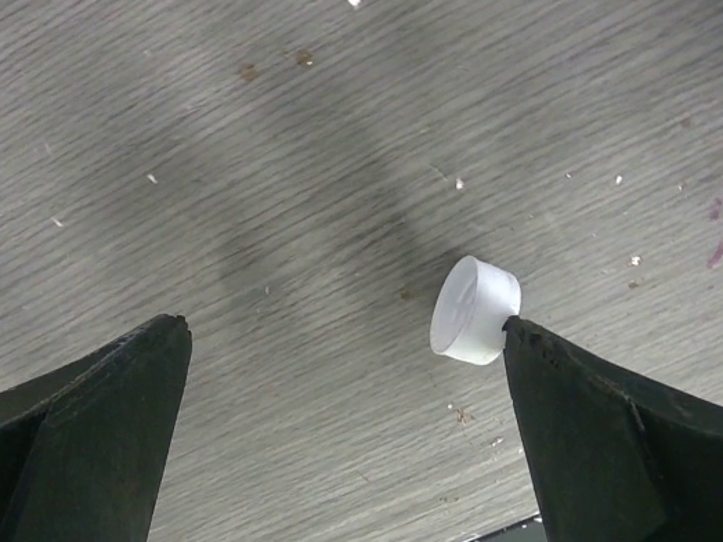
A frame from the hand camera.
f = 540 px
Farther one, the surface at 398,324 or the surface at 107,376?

The surface at 398,324 is the more distant one.

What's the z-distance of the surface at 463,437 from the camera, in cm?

The surface at 463,437 sits about 19 cm away.

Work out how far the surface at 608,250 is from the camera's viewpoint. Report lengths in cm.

Roughly 17 cm from the viewpoint.

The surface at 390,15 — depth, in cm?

Roughly 15 cm from the viewpoint.

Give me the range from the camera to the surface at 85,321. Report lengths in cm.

18 cm, roughly.

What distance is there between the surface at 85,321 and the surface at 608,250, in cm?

Just about 17 cm.

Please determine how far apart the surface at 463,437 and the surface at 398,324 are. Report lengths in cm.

Somewhere around 5 cm.

